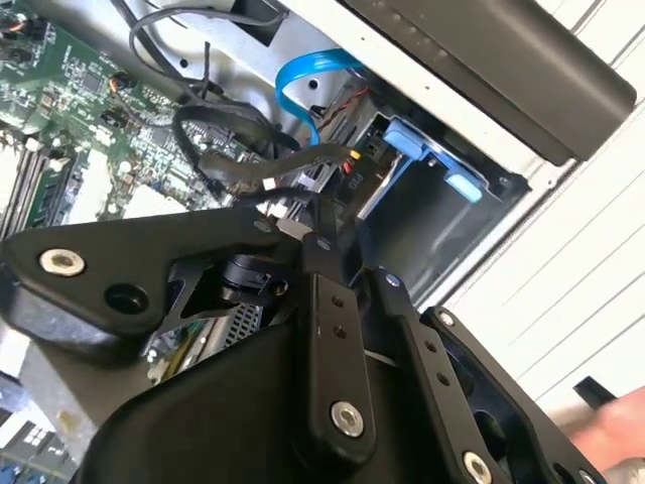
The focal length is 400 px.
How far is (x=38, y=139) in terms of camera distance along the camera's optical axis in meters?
0.304

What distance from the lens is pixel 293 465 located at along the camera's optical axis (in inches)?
2.46

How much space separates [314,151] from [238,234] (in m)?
0.060

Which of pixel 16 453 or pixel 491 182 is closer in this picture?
pixel 491 182

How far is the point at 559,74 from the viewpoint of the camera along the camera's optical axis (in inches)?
5.51

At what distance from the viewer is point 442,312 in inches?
4.67

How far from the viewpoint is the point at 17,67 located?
0.288 metres

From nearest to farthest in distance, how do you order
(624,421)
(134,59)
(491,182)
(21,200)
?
(491,182) → (134,59) → (21,200) → (624,421)

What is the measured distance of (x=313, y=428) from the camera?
0.061 metres

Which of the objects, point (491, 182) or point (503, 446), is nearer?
point (503, 446)

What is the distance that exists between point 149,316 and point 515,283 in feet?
1.189

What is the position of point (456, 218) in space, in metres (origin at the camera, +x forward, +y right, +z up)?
(0.208, 0.070, 0.011)

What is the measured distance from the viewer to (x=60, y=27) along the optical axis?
0.907 feet

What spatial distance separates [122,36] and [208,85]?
0.249 ft

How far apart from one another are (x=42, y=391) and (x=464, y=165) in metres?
0.157

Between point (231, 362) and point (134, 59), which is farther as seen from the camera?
point (134, 59)

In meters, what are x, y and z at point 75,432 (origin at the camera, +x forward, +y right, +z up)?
(0.064, -0.040, -0.031)

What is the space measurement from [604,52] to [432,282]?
226 millimetres

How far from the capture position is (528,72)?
13.9cm

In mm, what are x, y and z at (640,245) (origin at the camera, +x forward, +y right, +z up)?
(339, 275, -4)

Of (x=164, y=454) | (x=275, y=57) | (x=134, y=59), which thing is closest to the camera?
(x=164, y=454)

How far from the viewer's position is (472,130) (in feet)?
0.484

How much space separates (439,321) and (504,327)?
31.4cm
